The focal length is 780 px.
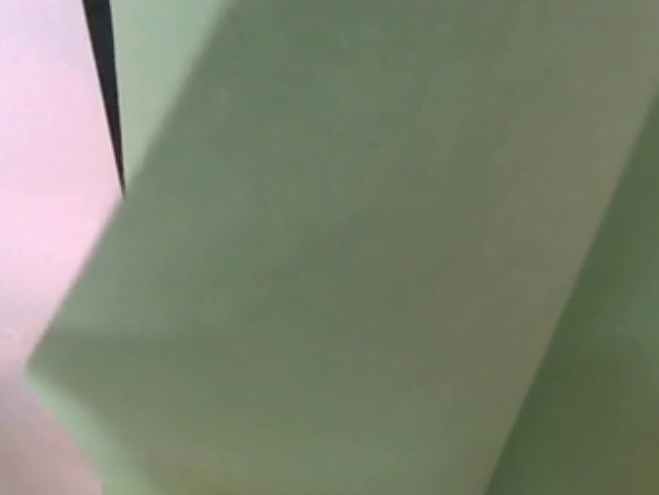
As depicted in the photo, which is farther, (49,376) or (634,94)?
(49,376)

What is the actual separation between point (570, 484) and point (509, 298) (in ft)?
0.070

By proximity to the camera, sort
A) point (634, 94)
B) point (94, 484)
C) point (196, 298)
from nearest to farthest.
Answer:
point (634, 94)
point (196, 298)
point (94, 484)

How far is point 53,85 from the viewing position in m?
0.091

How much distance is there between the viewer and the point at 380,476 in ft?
0.283

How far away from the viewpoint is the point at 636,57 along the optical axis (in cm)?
6.2

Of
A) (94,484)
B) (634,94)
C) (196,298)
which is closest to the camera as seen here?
(634,94)

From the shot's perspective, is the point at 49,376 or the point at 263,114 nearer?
the point at 263,114

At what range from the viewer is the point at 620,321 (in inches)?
2.71

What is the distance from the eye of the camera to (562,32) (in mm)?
64

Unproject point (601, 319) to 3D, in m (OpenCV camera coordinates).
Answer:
(0.025, 0.007, 0.070)

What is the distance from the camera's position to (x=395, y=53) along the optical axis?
71 mm

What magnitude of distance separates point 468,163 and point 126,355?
51mm

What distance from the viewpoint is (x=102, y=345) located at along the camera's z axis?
0.100 meters

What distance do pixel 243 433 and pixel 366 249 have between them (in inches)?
1.20

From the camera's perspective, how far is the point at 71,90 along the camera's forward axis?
90mm

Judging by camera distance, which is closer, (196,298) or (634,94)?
(634,94)

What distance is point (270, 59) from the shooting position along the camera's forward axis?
0.076 m

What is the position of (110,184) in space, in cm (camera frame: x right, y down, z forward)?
(-2.4, -0.7, 9.2)

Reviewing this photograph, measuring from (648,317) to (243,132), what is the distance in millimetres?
43

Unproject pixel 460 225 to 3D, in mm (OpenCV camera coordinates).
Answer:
(13, -2, 73)

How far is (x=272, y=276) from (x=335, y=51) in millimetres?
25
